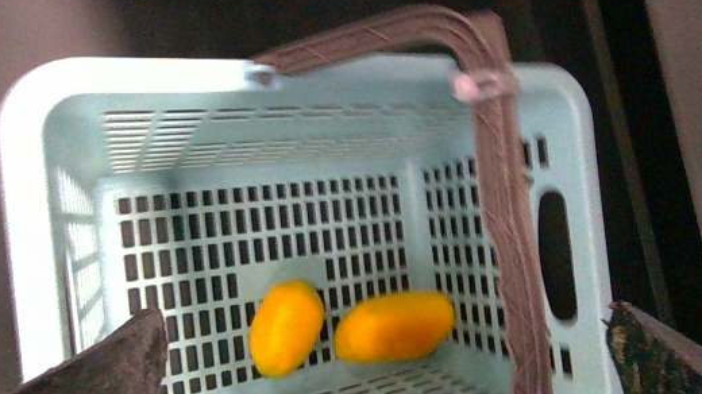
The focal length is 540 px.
Q: From the wrist camera, does the handle at pixel 474,39 show up left or right of the gripper?
A: Right.
Q: how much left or right till im lined up with the elongated yellow mango at pixel 402,325
A: Right by 57 mm.
Q: Estimate the left/right move needed to align the gripper with the lemon at pixel 289,319.
A: Left by 42 mm.
